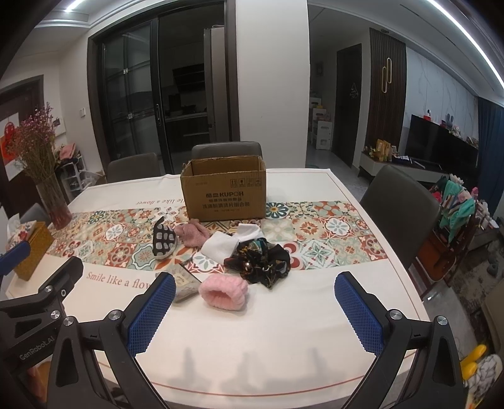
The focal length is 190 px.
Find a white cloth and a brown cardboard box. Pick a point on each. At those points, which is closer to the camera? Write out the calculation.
White cloth: pixel (219, 247), depth ≈ 45.4 cm
Brown cardboard box: pixel (219, 188), depth ≈ 50.4 cm
Comparison: 45.4 < 50.4
Closer to the camera: white cloth
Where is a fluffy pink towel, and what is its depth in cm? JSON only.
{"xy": [224, 291], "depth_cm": 32.1}
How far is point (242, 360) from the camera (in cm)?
26.2
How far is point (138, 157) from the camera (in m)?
0.89
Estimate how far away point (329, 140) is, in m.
3.45
